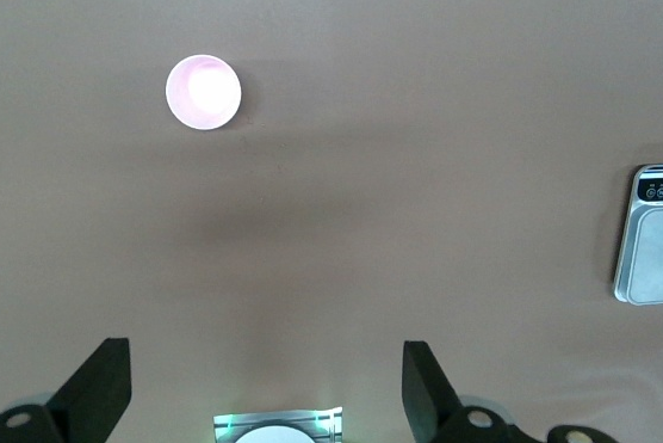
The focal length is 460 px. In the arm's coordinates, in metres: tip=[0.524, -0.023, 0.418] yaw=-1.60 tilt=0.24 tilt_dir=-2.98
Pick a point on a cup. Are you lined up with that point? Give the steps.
Cup: at (203, 92)
Going straight down, the gripper lands at: (272, 116)
Error right in the picture ≈ -0.077 m
Error up in the picture ≈ 0.037 m
Picture right, in the arm's axes = (cos(yaw), sin(yaw)) = (cos(-1.60), sin(-1.60)) = (-0.029, -1.000)
Picture up, in the arm's axes = (-sin(yaw), cos(yaw)) = (1.000, -0.029)
Move = error right × picture right + error up × picture up = -0.077 × (-0.029, -1.000) + 0.037 × (1.000, -0.029) = (0.039, 0.076) m
Goal = tip + move = (0.524, -0.023) + (0.039, 0.076) = (0.563, 0.053) m
Distance to move = √(0.039² + 0.076²) = 0.085 m
Lined up (within 0.02 m)? 0.085 ≥ 0.02, so no
